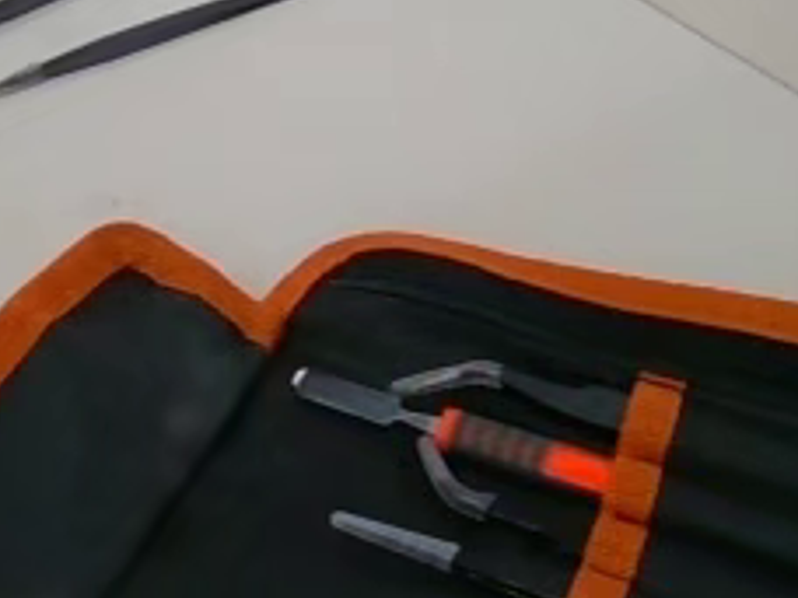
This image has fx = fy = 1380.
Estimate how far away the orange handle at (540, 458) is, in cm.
27.8
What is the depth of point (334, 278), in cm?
32.4
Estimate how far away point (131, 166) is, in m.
0.362
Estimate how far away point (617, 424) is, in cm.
28.7
